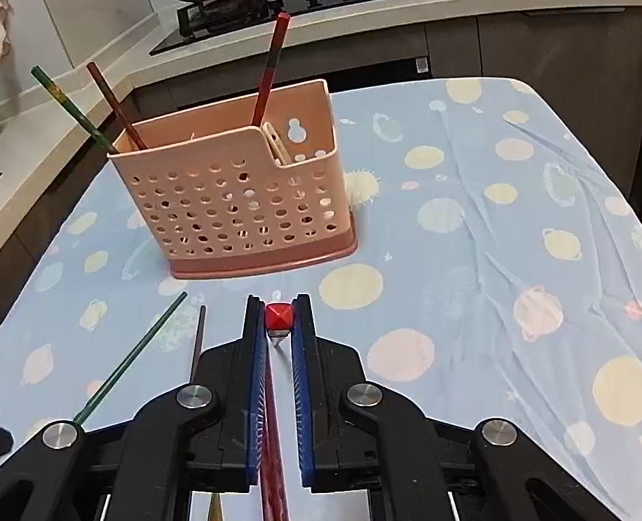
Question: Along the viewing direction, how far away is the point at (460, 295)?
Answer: ~13.1 in

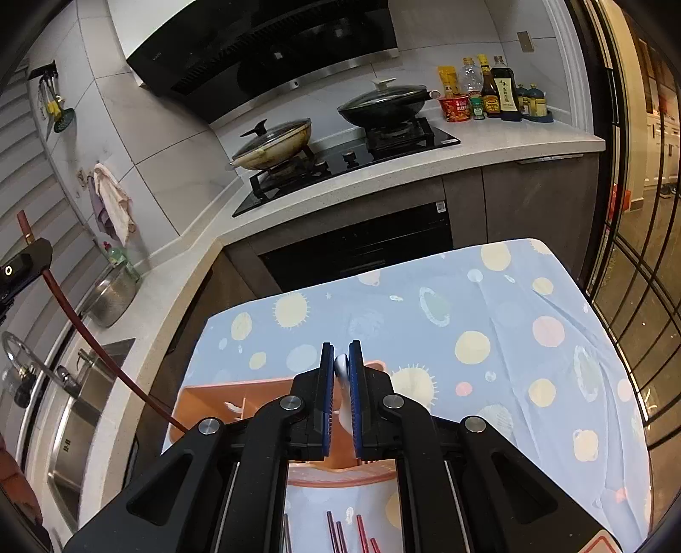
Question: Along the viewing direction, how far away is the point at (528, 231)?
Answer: ~27.5 in

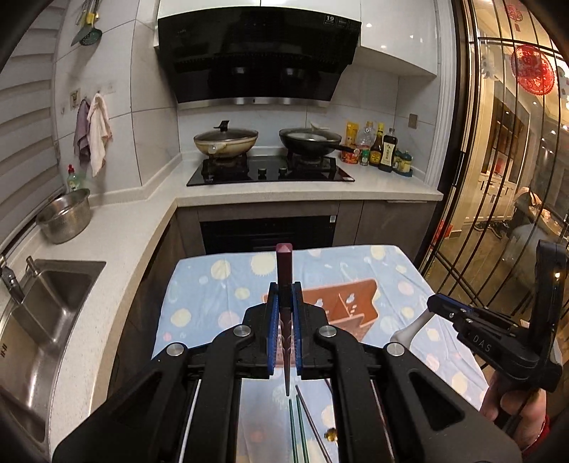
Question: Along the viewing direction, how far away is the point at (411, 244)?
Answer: ~45.6 in

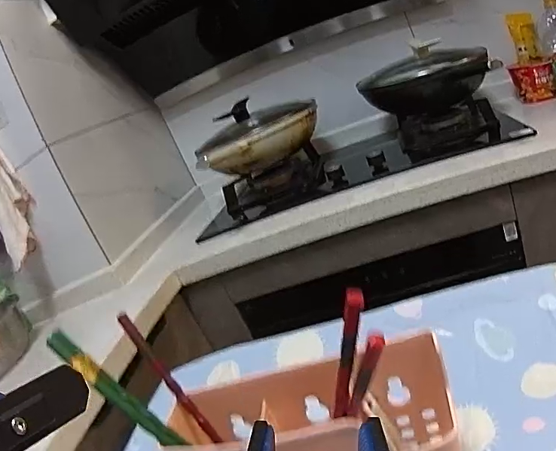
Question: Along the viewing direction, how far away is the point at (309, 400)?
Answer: ~12.1 in

